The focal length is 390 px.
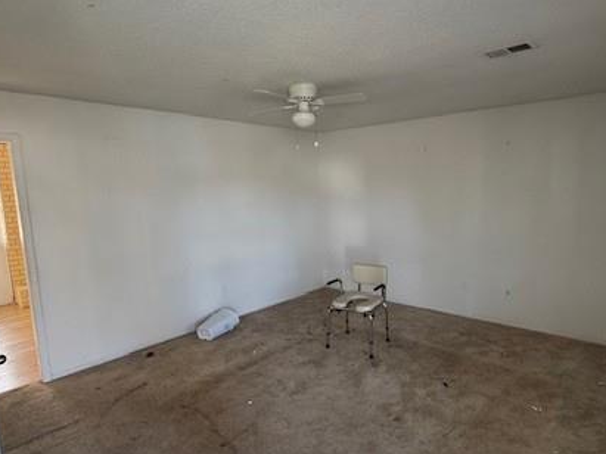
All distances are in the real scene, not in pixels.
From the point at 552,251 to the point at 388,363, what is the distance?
1973 mm

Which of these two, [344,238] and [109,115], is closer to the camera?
[109,115]

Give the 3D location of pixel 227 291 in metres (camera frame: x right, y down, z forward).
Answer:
(-0.84, 0.75, 4.60)

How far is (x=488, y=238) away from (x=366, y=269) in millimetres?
1359

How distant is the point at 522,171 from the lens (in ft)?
12.3

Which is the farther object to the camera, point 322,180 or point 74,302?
point 322,180

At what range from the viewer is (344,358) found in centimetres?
343

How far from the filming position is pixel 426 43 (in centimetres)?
210

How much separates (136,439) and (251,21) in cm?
248

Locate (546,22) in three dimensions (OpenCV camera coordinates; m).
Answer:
(1.19, -1.00, 1.82)

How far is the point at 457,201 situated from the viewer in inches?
167

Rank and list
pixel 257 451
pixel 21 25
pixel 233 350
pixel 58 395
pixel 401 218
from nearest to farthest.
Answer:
pixel 21 25, pixel 257 451, pixel 58 395, pixel 233 350, pixel 401 218

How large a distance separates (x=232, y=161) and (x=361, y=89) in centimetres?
197

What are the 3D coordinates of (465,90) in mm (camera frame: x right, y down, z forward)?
(1359, -1128, 3147)

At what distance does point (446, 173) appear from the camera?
4.31 metres

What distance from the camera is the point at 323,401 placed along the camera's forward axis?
278 cm

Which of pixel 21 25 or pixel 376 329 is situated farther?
pixel 376 329

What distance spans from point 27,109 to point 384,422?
11.4ft

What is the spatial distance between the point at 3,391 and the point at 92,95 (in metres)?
2.41

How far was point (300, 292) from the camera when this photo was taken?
5424 millimetres

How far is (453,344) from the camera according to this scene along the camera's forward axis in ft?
11.8

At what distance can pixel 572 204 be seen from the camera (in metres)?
3.45

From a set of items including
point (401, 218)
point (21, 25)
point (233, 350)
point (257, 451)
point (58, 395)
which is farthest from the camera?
point (401, 218)
